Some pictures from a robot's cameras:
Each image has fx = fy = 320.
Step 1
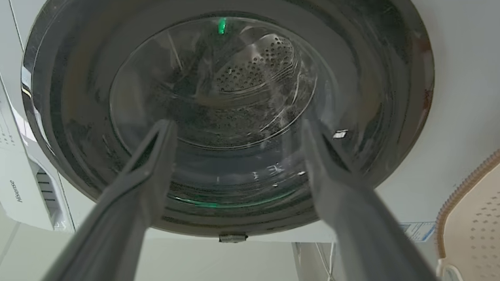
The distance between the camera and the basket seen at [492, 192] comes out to 47.0cm.
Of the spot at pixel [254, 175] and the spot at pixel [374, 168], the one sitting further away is the spot at pixel [254, 175].
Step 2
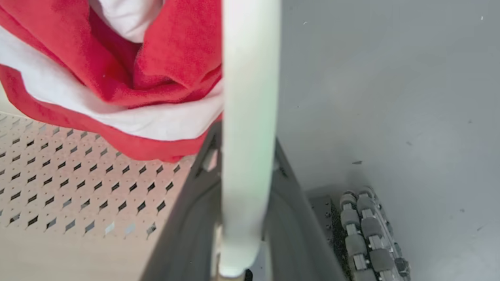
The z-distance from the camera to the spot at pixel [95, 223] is 19.1cm.
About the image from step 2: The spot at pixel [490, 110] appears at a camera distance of 39.8cm.
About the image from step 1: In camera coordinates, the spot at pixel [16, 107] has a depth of 42.4cm.
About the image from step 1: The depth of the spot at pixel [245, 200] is 55.8cm.
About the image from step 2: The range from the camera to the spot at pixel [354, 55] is 40.5cm.
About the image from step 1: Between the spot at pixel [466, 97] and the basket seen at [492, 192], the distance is 13.8cm.
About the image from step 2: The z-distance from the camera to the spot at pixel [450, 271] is 50.5cm.
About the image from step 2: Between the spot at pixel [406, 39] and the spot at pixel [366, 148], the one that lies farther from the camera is the spot at pixel [366, 148].
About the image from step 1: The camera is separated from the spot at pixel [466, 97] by 47.5cm.
